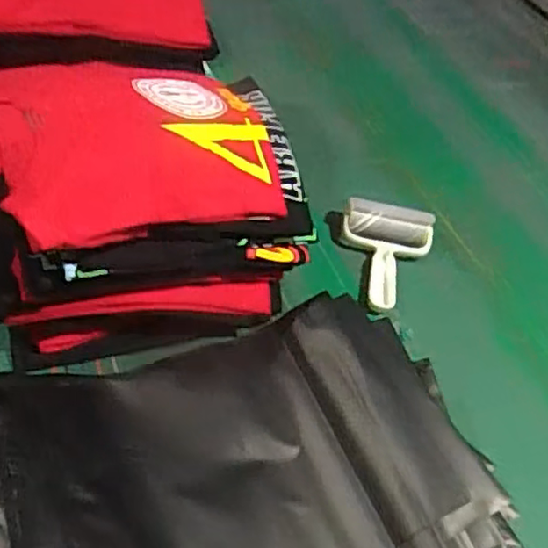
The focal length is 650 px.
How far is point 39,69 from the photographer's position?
623mm

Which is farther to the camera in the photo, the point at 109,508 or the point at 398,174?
the point at 398,174

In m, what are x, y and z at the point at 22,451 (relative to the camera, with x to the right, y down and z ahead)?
(-0.223, 0.157, 0.570)

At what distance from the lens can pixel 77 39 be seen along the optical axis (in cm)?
63.3

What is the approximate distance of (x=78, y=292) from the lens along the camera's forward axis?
0.60 metres

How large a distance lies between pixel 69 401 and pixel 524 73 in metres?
1.08

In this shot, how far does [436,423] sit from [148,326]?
312 millimetres

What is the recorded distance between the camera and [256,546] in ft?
1.82

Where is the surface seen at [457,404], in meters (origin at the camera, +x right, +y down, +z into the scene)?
(0.228, 0.163, 0.814)

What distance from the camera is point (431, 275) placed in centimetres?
83.7

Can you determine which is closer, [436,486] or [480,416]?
[436,486]

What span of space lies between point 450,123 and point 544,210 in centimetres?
45.1

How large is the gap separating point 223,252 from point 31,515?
0.941 ft

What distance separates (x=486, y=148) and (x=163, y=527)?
102.9cm

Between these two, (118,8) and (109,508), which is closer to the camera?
(109,508)

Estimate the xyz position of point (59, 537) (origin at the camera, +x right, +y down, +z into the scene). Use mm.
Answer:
(-165, 202, 494)

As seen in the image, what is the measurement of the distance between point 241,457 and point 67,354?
21.6 cm

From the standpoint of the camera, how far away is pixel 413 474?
0.59 m

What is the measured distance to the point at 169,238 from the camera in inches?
23.37

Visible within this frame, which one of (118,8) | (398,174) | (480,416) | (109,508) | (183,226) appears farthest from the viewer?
(398,174)

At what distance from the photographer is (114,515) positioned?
20.88 inches

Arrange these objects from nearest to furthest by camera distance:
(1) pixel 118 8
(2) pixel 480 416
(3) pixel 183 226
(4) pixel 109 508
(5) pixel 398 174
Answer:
(4) pixel 109 508
(3) pixel 183 226
(1) pixel 118 8
(2) pixel 480 416
(5) pixel 398 174

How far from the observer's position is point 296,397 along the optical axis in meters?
0.65
